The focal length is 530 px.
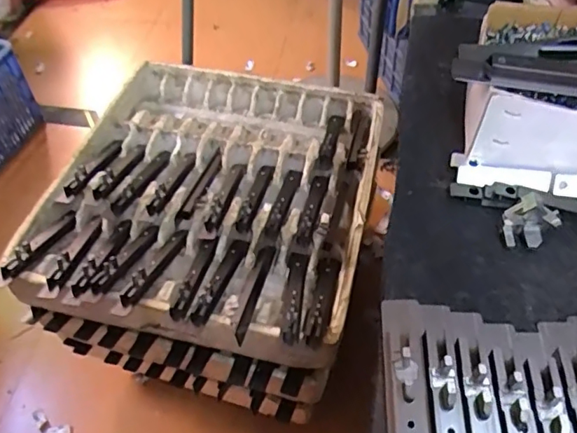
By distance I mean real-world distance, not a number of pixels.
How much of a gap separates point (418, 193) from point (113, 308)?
0.447 m

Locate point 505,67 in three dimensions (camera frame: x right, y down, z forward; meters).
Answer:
(0.166, -0.114, 0.411)

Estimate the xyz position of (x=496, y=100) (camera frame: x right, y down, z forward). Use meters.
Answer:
(0.163, -0.091, 0.421)

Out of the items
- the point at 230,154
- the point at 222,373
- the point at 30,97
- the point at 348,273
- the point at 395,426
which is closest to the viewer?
the point at 395,426

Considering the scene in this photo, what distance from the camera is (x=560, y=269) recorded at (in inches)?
16.01

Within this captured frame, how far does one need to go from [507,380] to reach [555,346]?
0.050 metres

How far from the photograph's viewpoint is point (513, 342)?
361mm

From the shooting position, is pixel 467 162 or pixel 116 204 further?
pixel 116 204

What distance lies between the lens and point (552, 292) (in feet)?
1.296

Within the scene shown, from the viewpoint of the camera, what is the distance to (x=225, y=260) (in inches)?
32.06

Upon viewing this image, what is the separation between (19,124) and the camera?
1.624 metres

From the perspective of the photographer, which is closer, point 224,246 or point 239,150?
point 224,246

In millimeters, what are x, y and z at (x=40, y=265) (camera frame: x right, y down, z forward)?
(-366, 72, 782)

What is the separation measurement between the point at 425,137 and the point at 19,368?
1113mm

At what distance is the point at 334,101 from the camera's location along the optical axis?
106.2cm

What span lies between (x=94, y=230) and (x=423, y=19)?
579 mm

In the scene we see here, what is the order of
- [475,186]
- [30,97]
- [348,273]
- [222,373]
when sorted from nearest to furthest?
[475,186] < [348,273] < [222,373] < [30,97]

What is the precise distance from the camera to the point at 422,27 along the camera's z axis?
1.942 feet

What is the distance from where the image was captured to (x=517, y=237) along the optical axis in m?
0.415

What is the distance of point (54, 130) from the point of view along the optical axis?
1.607m

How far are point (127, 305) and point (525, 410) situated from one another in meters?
0.526

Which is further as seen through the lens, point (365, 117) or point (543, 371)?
point (365, 117)

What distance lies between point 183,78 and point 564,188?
85.1 centimetres
